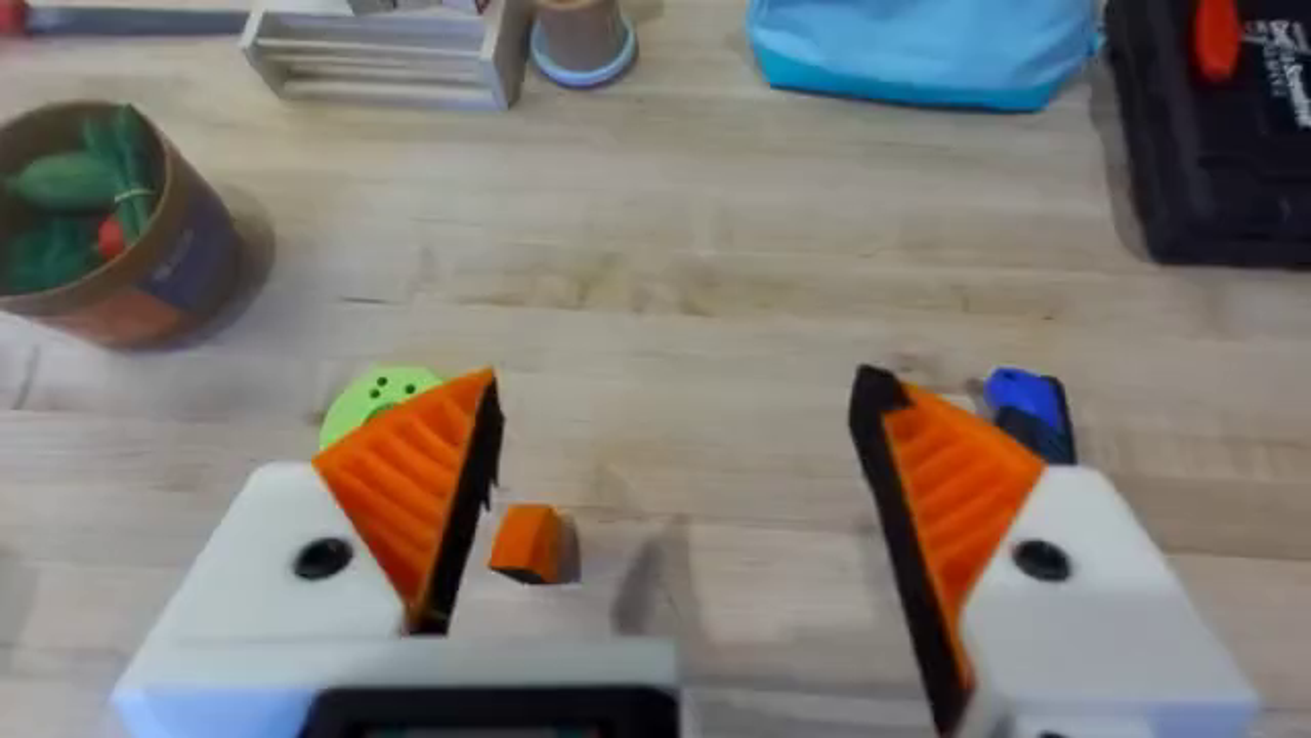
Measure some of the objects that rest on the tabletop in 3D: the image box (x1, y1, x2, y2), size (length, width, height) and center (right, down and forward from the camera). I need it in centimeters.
orange block: [488, 504, 563, 584], [4.0, 2.4, 8.7], [-6.6, 9.5, 40.5] cm

